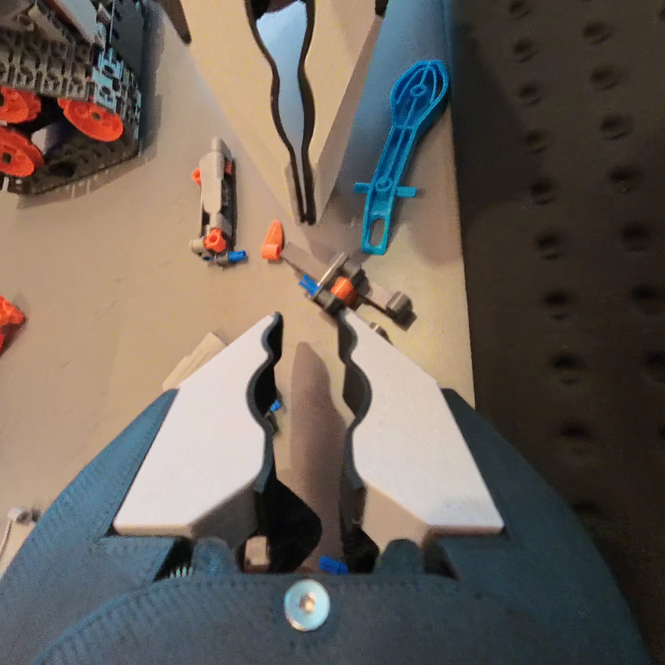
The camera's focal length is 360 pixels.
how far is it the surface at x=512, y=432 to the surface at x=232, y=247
6.2 in.

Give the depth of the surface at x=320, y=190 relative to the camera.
5.5 in.

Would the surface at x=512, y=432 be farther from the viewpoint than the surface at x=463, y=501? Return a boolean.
True

